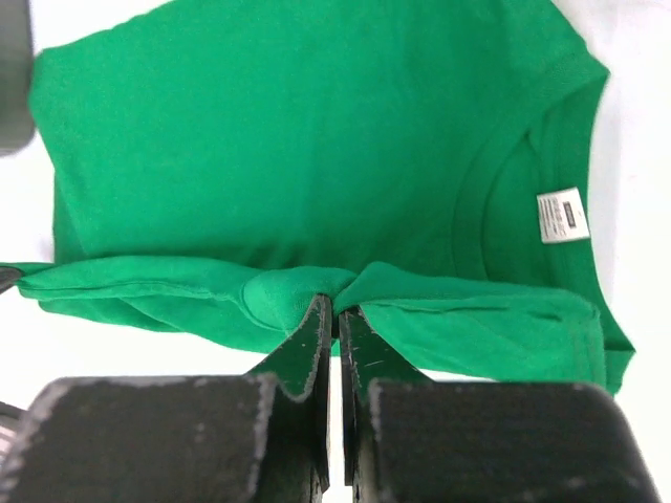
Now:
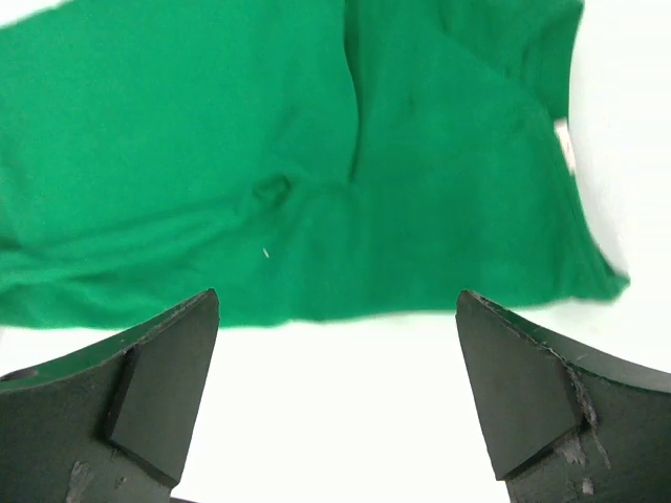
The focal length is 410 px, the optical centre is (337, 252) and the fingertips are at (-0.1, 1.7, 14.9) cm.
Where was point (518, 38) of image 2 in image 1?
[541, 98]
